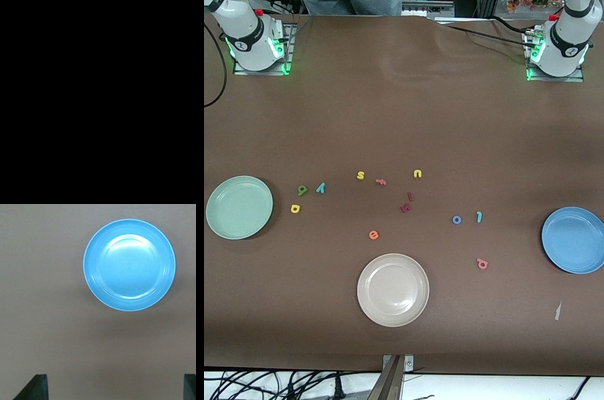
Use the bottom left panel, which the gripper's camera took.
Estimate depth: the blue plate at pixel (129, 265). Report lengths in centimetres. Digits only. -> 51.2
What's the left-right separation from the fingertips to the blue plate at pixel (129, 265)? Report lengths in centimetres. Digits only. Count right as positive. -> +0.6
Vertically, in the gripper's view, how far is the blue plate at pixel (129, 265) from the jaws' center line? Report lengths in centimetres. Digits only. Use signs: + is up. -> +9.0
